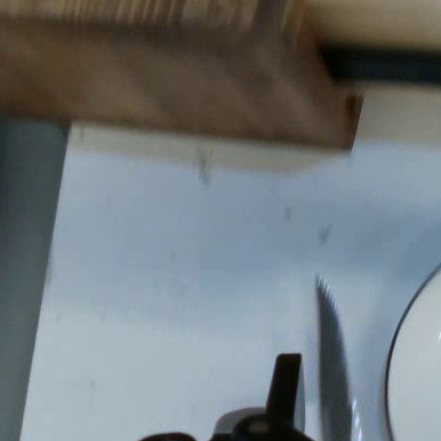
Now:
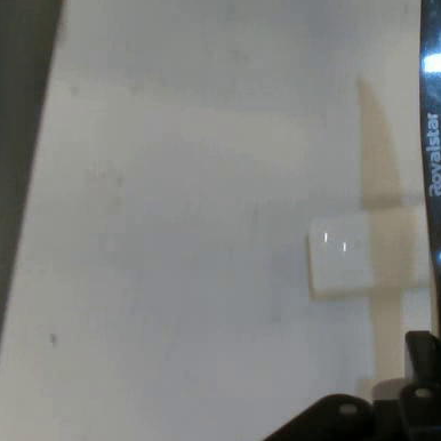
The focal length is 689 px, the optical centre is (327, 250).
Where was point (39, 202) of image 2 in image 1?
[26, 430]
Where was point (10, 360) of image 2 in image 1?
out of view
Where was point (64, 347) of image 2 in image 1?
out of view
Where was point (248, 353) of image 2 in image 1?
out of view
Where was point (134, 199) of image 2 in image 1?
[96, 423]
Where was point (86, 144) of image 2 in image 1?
[60, 380]
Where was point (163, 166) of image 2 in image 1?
[118, 395]
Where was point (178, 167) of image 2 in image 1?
[129, 395]
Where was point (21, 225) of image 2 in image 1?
out of view
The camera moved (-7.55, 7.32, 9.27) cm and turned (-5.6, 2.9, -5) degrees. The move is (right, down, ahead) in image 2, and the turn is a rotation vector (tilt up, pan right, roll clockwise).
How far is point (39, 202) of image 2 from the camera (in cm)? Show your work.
In image 1: (26, 430)
Lens distortion: small
Without the rotation = (26, 430) rotated by (5.6, -2.9, 5) degrees = (-22, 335)
Parallax in y = 335 - 202 = 133 px
Pixels from centre = 335 - 250 = 85 px
Depth = (focal length * move down - pixels from centre * move ahead) / parallax = (689 * 7.32 - 85 * 9.27) / 133 = (5043.48 - 787.95) / 133 = 4255.53 / 133 = 32.0 cm
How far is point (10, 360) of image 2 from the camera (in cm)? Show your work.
In image 1: out of view, so can't triangulate
Estimated depth: about 31.5 cm
